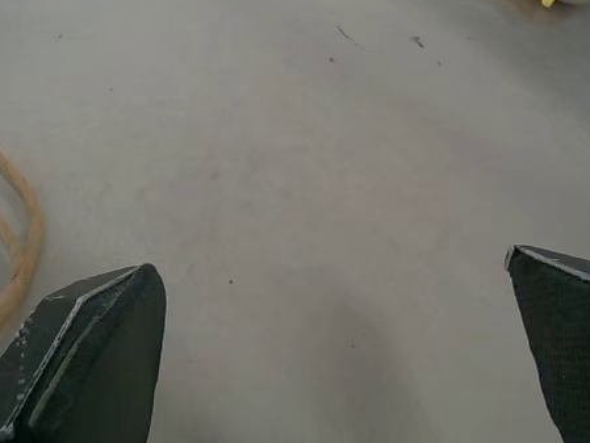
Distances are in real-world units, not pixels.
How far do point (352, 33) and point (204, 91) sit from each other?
0.267 feet

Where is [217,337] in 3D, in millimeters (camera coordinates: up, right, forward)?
(-28, -19, 127)

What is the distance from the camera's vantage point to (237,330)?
0.13 meters

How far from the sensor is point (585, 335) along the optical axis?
7.6 centimetres

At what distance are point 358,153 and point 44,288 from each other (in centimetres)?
10.9

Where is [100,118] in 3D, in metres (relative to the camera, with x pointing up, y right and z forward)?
(0.032, -0.061, 0.163)

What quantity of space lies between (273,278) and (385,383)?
0.04m

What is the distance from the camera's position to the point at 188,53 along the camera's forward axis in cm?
19.5

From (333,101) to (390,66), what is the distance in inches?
1.61

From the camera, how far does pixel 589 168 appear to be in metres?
0.21

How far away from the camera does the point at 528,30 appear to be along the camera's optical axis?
0.27m

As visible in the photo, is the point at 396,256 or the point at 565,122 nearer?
the point at 396,256

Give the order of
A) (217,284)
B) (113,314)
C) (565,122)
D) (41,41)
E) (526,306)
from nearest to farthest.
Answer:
(113,314)
(526,306)
(217,284)
(41,41)
(565,122)

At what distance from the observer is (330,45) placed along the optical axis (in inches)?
8.68

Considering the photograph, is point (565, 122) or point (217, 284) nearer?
point (217, 284)

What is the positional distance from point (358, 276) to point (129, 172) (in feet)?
0.24

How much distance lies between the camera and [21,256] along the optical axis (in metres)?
0.13

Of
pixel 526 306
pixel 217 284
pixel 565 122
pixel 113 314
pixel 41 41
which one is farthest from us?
pixel 565 122

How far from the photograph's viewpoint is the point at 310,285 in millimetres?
144

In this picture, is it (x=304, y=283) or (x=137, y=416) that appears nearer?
(x=137, y=416)

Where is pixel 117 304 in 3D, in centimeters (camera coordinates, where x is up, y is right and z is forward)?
(-1.2, -2.6, 7.6)

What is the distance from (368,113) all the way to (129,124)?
0.285 ft

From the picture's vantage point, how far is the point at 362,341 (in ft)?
0.45
